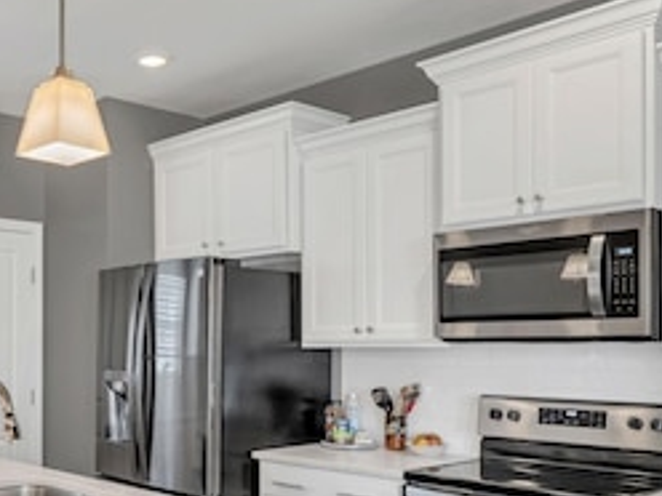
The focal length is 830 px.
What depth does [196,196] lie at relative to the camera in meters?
4.27

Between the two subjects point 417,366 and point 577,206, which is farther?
point 417,366

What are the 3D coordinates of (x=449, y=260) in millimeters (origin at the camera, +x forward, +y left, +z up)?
(3457, -435, -61)

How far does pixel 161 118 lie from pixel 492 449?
2583 mm

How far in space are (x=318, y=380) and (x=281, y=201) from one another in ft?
2.92

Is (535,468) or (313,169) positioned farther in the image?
(313,169)

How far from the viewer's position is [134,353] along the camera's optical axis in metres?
3.85

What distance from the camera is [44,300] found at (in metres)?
4.70

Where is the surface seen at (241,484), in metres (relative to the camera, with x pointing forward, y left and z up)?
(3.60, 0.39, -1.04)

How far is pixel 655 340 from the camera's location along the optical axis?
3.02 m

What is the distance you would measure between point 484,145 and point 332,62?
1.11 m

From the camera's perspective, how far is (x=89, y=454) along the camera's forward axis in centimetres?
448

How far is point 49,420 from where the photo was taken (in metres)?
4.58

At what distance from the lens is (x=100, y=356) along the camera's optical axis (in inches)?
161

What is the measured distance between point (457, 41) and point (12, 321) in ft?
8.88

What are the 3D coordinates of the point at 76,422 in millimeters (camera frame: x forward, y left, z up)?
(4507, 1445, -990)

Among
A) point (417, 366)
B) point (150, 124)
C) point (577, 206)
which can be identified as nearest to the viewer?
point (577, 206)

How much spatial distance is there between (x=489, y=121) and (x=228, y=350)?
1.38 m

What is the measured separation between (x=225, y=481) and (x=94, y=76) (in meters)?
2.11

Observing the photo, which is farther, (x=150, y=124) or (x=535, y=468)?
(x=150, y=124)

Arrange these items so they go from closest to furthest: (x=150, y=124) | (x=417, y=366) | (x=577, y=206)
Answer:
(x=577, y=206), (x=417, y=366), (x=150, y=124)

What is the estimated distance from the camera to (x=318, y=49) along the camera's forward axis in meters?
4.00

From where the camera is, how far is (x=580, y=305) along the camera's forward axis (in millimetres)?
3111
